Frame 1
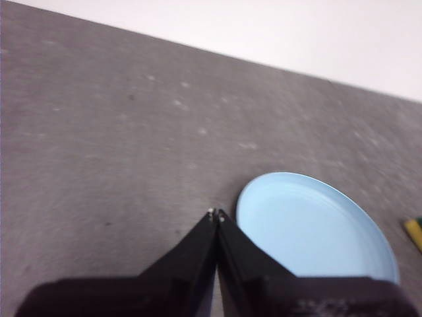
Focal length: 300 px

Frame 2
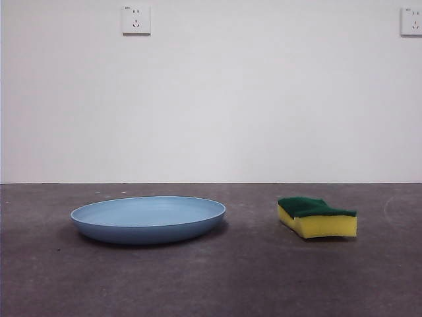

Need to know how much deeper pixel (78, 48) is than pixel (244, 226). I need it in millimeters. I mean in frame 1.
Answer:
206 millimeters
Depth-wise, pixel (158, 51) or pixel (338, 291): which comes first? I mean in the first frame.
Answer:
pixel (338, 291)
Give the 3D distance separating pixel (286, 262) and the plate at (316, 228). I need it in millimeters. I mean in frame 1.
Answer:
79 millimeters
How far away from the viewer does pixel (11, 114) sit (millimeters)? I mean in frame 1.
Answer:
383 millimeters
